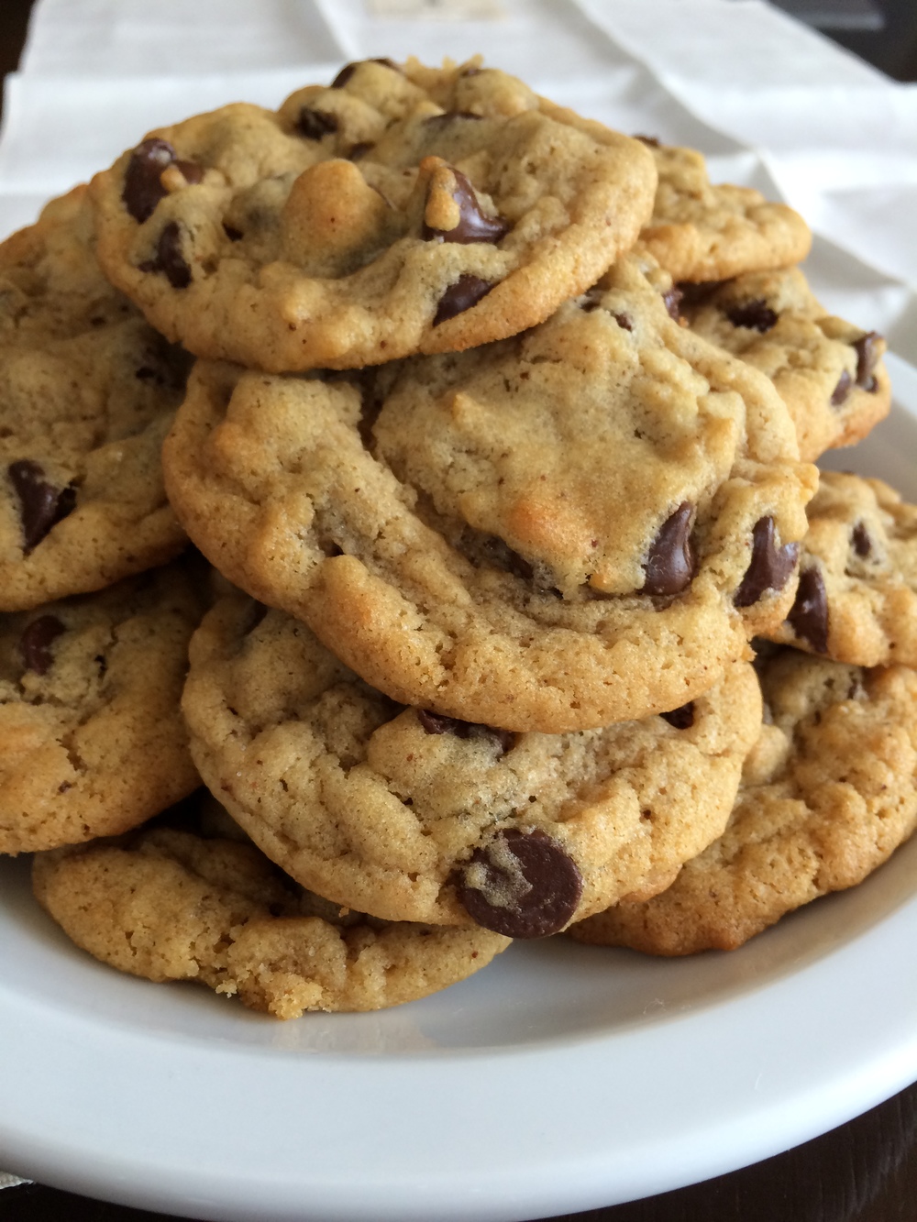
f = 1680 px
Question: the depth at the chocolate chip at (521,885)? No need to be exact.
Answer: 17 centimetres

Question: How far away from the viewer does the chocolate chip cookie at (510,512) sit? No need to be exact.
Answer: 17 centimetres

Question: Relative to the camera, is the spot at (833,524) nearer than the spot at (392,551)? Return a boolean.
Answer: False

Question: distance from camera to the spot at (174,186)? No need to be exact.
Answer: 20 centimetres

Question: Looking at this photo, what's the depth of the spot at (502,971)? No need to be exact.
Answer: 18 centimetres

Question: If you stretched a string from the chocolate chip cookie at (510,512) straight to the chocolate chip at (521,885), how long would it be? No need to be exact.
Answer: 4 centimetres

Question: Give an estimate of the distance between the spot at (833,524) and the spot at (502,971). No need to be exact.
Answer: 7 centimetres

